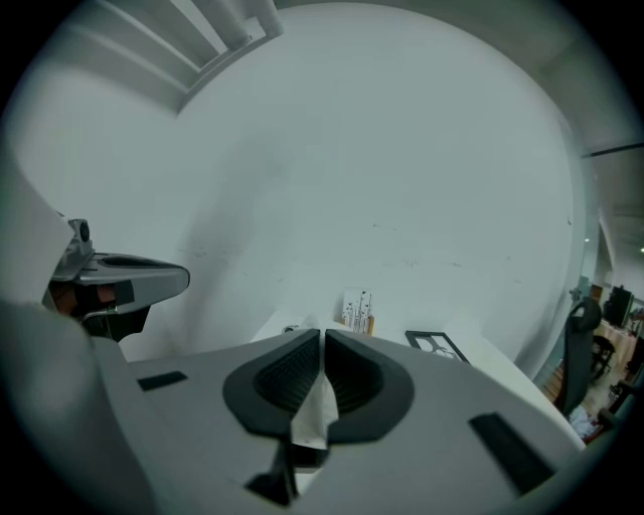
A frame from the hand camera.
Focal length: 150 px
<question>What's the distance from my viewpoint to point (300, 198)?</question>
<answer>Estimated at 15.7 inches.</answer>
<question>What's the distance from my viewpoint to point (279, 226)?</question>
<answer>Estimated at 16.7 inches.</answer>
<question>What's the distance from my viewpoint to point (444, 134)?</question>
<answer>Estimated at 11.3 inches.</answer>
